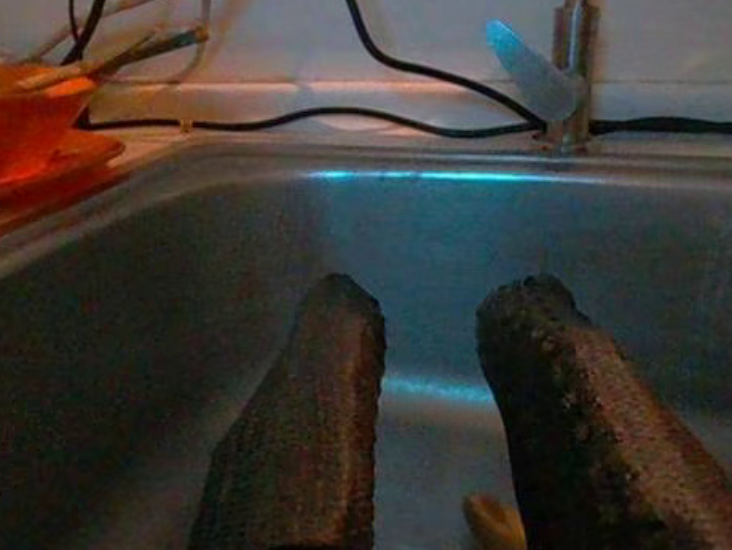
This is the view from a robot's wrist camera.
The nearer to the camera, of the point at (482, 324) and the faucet at (568, 16), is the point at (482, 324).
The point at (252, 147) has a depth from the camera of 46.3 cm.
Looking at the point at (74, 287) and the point at (332, 311), what sits nearer the lens is the point at (332, 311).
Of the point at (260, 416) and the point at (584, 13), the shallower in depth is the point at (260, 416).
The estimated depth of the point at (26, 214) from the camera is 34.2 cm.
The point at (74, 287) and the faucet at (568, 16) sit about 32.4 cm from each other.
